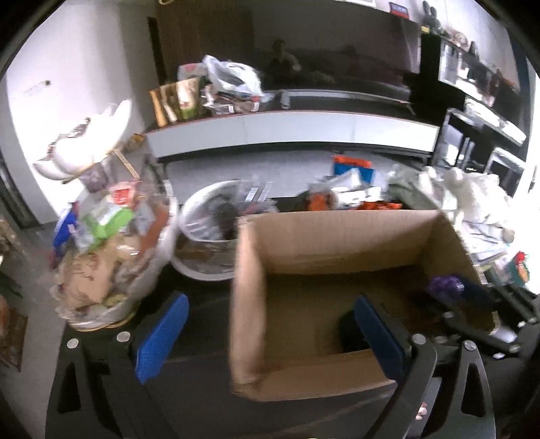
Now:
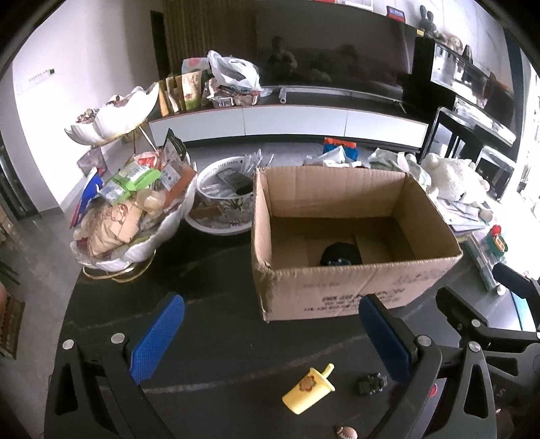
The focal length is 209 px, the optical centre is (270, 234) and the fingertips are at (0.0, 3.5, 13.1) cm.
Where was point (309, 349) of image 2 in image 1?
[309, 416]
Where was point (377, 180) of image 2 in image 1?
[402, 224]
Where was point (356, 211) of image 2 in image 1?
[374, 263]
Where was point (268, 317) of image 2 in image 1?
[261, 399]
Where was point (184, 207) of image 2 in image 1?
[159, 260]
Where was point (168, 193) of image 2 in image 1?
[143, 239]
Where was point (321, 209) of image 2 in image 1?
[331, 264]
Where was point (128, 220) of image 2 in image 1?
[99, 275]
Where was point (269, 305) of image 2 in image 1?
[261, 394]
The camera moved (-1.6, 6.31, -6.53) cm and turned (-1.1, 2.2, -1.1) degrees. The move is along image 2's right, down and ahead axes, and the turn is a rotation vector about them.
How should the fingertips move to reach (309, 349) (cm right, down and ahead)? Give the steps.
Match in image 1: (309, 416)
Lens distortion: too large to triangulate
Depth by eye ≈ 25.0 cm
Right of the camera ≈ 5.3 cm
Down from the camera ≈ 15.6 cm
Offset = (right, down, depth) - fingertips = (5.3, 15.6, 25.0) - (0.0, 3.5, 13.1) = (5.3, 12.1, 11.9) cm
If I closed now, would that point be between the fingertips? no
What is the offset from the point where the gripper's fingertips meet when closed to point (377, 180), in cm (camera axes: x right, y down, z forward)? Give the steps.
Match in image 1: (402, 224)
Lens distortion: too large to triangulate
Depth by eye ≈ 25.6 cm
Right of the camera ≈ 14.9 cm
Down from the camera ≈ -7.6 cm
Offset = (right, down, depth) - fingertips = (14.9, -7.6, 25.6) - (0.0, 3.5, 13.1) = (14.9, -11.1, 12.5) cm
If I closed now, would that point be between the fingertips? no
